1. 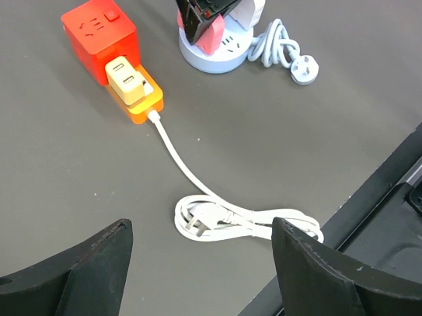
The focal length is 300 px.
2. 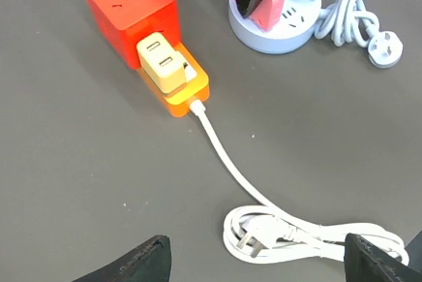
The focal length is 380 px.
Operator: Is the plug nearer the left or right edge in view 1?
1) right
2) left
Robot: 1
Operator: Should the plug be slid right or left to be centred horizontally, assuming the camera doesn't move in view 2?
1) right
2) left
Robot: 2
